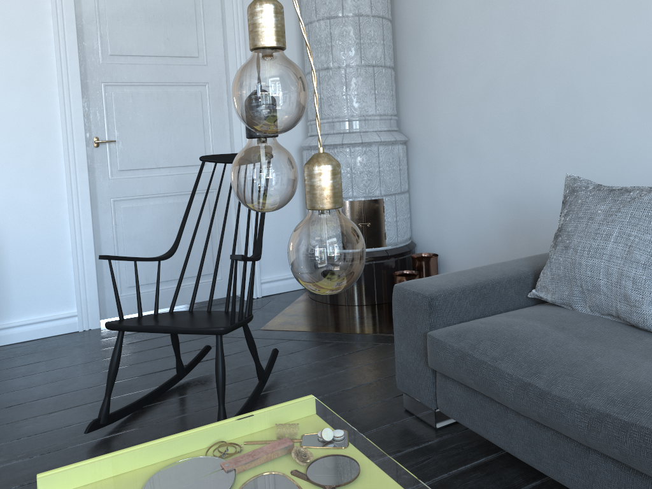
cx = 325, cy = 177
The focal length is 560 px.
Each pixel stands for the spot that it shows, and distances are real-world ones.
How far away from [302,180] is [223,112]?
29.2 inches

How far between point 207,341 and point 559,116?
7.07 ft

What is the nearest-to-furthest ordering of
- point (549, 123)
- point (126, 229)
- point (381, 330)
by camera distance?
1. point (549, 123)
2. point (381, 330)
3. point (126, 229)

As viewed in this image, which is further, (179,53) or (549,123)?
(179,53)

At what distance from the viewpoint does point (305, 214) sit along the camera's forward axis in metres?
4.07

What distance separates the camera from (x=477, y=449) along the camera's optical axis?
71.2 inches

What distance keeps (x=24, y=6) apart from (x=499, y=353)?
3.11 meters

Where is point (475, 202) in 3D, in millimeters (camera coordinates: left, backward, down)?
(-883, -3317, 149)

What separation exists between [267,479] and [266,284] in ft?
24.1

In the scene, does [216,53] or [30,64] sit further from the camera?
[216,53]

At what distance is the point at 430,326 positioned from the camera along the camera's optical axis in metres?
1.91

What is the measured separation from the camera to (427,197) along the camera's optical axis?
3710mm

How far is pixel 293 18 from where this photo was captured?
158 inches

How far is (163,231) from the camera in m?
3.65

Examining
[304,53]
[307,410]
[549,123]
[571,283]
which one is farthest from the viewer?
[307,410]

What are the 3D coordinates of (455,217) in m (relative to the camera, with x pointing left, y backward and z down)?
(-0.80, -3.48, 0.25)

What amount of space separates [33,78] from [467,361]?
284 centimetres

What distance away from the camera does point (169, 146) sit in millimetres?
3653

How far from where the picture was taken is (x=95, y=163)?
3447 millimetres

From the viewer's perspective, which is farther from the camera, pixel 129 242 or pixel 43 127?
pixel 129 242

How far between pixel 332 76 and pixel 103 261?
1.84m

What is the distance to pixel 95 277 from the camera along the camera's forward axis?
338cm

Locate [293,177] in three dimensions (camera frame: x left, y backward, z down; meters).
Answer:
(0.03, -0.60, 0.00)
